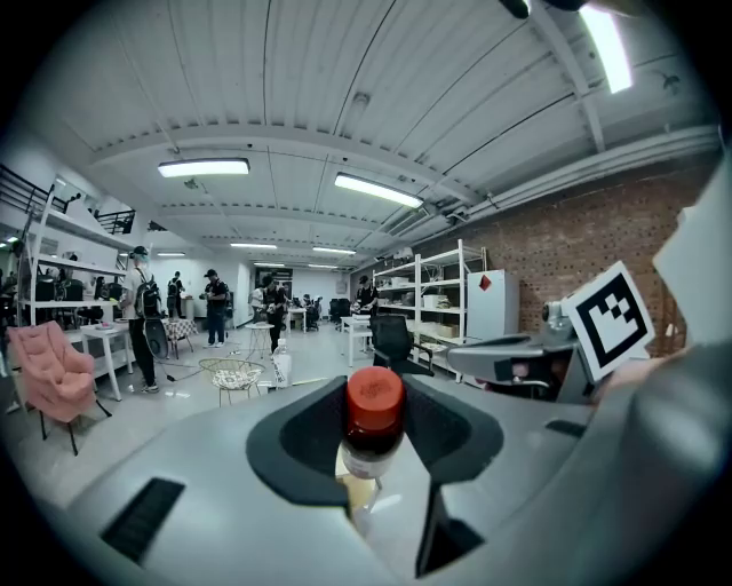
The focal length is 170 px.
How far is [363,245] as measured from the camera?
17.369 feet

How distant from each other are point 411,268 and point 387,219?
120.8 centimetres

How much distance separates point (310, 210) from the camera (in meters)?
3.207

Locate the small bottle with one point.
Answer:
[374,427]

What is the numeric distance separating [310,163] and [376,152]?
2.988 ft

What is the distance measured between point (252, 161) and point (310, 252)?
346.9 cm

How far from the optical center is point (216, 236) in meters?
3.968

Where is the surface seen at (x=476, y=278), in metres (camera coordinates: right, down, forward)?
(1.391, -0.163, 2.036)

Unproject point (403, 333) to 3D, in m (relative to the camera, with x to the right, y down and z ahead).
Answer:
(0.403, 0.506, 2.003)

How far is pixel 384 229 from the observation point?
3864 mm

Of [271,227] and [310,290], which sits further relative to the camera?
[310,290]

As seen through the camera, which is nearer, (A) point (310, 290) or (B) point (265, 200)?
(B) point (265, 200)

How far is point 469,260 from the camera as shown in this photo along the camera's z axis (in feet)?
8.767

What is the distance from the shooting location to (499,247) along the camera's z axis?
88.94 inches

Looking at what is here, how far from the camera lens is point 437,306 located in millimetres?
2679

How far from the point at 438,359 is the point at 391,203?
2.890 metres

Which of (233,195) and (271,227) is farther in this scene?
(271,227)

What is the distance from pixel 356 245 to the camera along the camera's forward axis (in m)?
5.350
